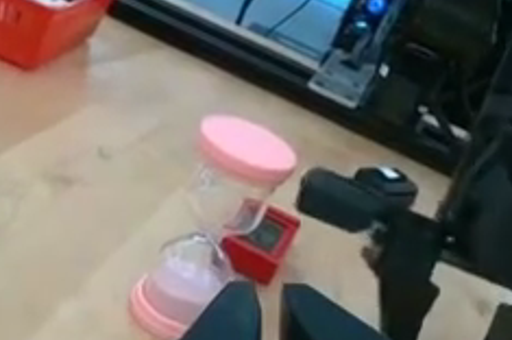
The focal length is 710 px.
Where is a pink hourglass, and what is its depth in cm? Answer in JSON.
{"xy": [247, 166], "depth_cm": 28.4}
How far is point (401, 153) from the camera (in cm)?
66.2
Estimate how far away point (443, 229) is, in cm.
30.9
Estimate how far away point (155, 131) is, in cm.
51.5
